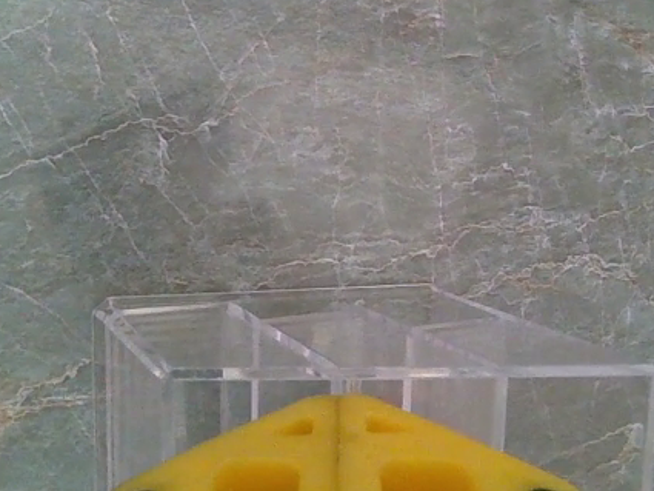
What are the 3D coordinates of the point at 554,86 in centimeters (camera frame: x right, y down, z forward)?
(6.9, -4.8, 17.8)

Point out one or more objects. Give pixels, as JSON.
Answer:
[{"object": "clear plastic slotted rack", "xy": [173, 364]}]

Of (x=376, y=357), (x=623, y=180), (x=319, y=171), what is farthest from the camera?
(x=623, y=180)

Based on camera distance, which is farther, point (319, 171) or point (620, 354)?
point (620, 354)

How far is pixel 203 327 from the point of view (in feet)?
0.519

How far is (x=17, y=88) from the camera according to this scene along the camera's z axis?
14.3 cm

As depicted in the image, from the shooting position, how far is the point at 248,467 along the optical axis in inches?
2.88

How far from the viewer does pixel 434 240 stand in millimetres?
177

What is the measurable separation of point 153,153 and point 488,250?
101 millimetres

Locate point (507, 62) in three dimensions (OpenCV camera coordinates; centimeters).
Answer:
(5.3, -5.4, 17.3)

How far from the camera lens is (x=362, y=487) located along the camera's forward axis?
0.219 feet

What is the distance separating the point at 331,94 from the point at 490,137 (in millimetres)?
50

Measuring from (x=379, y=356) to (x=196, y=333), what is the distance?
0.048 metres

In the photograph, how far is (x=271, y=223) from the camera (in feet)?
0.539

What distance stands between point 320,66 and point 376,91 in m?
0.017

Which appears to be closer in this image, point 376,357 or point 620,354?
point 376,357

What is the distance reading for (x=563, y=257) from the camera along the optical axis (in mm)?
189

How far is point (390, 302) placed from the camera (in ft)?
0.580
